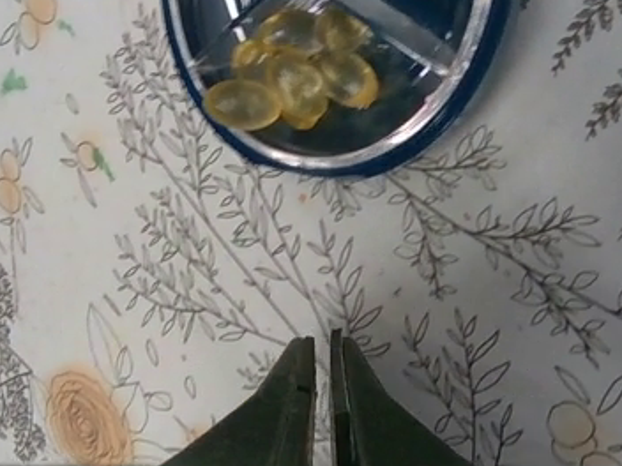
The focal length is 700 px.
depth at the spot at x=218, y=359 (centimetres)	18
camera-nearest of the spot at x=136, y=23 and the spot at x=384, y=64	spot at x=384, y=64
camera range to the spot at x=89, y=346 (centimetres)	21
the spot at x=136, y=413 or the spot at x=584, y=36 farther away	spot at x=136, y=413
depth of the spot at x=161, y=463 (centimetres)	8
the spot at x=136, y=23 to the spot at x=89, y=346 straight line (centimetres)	10
